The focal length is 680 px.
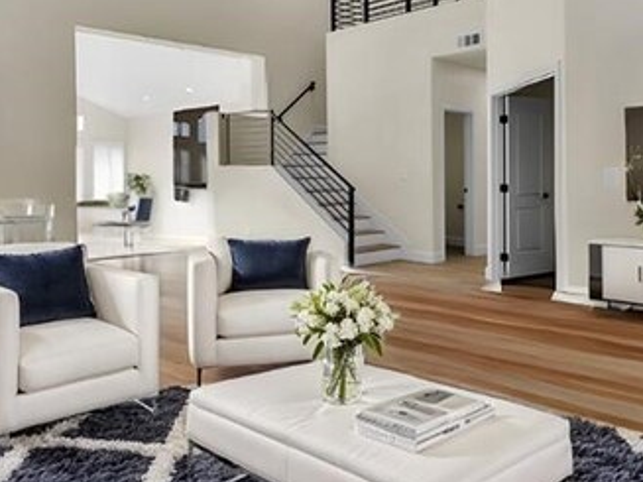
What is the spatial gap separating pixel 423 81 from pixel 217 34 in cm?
310

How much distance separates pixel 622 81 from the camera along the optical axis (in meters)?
6.08

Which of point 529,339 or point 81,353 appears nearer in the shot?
point 81,353

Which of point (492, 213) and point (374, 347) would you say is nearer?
point (374, 347)

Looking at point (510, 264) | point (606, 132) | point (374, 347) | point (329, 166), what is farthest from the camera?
point (329, 166)

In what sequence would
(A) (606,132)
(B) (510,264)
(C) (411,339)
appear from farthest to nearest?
(B) (510,264) > (A) (606,132) > (C) (411,339)

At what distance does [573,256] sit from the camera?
21.0 ft

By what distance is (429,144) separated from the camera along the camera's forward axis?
28.9 feet

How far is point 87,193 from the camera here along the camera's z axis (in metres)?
14.5

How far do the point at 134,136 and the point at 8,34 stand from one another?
677 cm

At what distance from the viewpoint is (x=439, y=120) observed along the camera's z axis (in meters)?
8.85

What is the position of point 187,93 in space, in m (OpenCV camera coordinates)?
(-2.48, -2.74, 12.33)

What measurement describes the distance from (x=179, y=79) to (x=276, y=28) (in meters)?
2.39

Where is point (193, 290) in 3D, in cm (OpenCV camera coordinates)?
(-66, 25, 349)

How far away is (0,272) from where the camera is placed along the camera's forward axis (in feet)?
10.1

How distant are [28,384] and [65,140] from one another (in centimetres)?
601

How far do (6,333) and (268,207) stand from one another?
267 inches

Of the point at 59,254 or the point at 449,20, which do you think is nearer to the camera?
the point at 59,254

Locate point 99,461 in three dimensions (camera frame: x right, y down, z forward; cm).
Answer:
(-87, 86, 265)

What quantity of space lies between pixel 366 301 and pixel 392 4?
8896mm

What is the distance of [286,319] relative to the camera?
375 centimetres

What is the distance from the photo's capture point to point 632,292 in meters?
5.77

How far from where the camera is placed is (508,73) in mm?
6821
